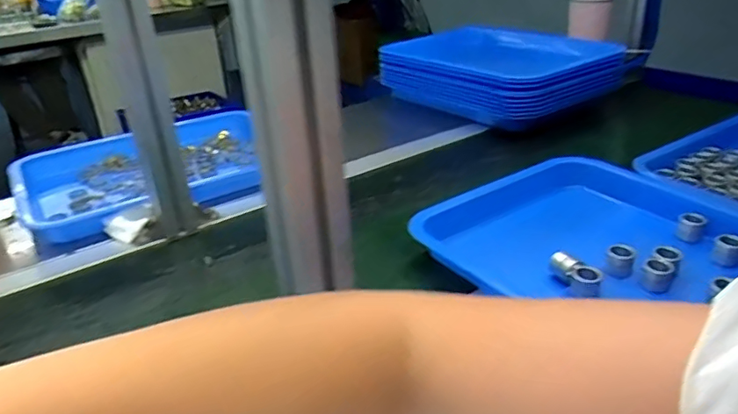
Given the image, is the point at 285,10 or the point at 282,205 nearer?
the point at 285,10

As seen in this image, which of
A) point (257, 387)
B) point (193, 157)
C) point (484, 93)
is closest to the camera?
point (257, 387)

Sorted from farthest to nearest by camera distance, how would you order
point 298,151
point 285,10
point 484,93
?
point 484,93 > point 298,151 > point 285,10

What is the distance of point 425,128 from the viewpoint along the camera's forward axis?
1.12m

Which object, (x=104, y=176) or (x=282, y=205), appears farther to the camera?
(x=104, y=176)

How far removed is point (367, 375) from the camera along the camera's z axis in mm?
236

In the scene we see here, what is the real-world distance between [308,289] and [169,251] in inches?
13.47

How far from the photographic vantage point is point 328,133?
327mm

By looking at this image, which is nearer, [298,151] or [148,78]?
[298,151]

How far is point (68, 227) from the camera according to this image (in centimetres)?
66.0

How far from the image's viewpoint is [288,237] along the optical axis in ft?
1.17

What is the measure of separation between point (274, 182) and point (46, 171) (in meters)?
0.63

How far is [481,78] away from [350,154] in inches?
18.45

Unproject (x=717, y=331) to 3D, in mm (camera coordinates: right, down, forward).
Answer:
(117, 42, 188)

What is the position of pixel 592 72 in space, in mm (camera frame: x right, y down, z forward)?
(395, -238, 991)

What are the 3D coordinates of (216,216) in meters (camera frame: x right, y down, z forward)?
(-0.192, 0.012, 0.706)

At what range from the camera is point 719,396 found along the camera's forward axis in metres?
0.17

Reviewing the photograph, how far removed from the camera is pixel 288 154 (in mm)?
333

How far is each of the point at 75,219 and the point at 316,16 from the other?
0.50 metres

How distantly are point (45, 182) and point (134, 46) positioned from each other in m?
0.36

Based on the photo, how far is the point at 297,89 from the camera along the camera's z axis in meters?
0.31

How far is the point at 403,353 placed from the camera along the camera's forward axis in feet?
0.77

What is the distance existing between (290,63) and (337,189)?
8.3 cm
